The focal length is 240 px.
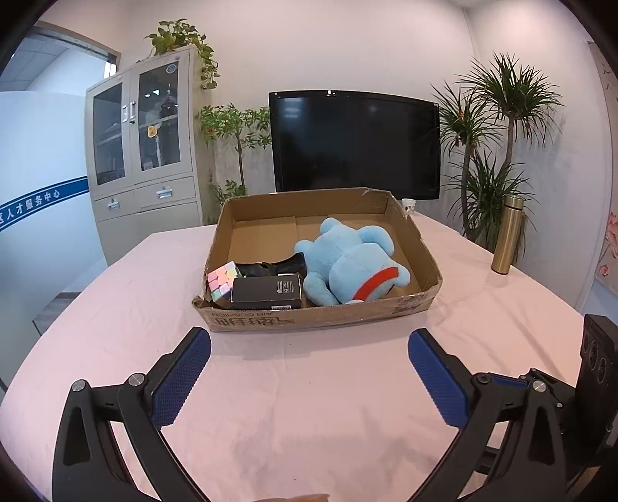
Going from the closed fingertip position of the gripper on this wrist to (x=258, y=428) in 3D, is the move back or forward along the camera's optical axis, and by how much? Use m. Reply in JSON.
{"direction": "forward", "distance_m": 0.097}

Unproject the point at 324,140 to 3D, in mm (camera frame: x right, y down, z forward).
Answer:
(89, -638, 1199)

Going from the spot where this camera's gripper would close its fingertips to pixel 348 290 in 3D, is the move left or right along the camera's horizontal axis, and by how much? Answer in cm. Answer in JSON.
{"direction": "right", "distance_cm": 6.4}

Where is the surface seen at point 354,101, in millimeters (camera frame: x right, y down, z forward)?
(253, -855, 1097)

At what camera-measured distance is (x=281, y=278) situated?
0.339m

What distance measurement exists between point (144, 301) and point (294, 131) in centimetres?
110.4

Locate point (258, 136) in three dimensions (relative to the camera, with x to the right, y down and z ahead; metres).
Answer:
(-0.308, -0.748, 1.326)

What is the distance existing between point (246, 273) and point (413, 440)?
360 millimetres

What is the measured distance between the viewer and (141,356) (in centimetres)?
31.7

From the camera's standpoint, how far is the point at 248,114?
1259mm

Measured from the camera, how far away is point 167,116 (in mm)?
980

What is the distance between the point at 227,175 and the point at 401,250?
4.382 ft

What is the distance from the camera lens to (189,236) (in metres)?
0.942

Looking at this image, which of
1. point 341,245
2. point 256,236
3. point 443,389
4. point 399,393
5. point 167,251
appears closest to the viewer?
point 443,389

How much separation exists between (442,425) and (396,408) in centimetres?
6.7

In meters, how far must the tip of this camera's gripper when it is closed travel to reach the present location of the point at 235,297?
0.215

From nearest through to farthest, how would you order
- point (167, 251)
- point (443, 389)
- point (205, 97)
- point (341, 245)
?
point (443, 389) → point (341, 245) → point (167, 251) → point (205, 97)

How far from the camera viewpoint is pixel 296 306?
0.326 meters

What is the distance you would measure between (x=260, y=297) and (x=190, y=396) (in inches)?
7.11

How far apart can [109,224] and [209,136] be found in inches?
34.61

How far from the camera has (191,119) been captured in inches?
39.53

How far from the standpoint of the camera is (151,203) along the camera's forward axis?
1138mm

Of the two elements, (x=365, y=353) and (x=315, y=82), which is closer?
(x=365, y=353)

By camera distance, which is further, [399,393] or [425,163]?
[425,163]

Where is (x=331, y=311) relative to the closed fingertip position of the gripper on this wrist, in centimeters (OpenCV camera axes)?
(3.5, 4.8, 22.4)

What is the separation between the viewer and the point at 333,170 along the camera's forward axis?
127.3cm

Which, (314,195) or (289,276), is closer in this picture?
(289,276)
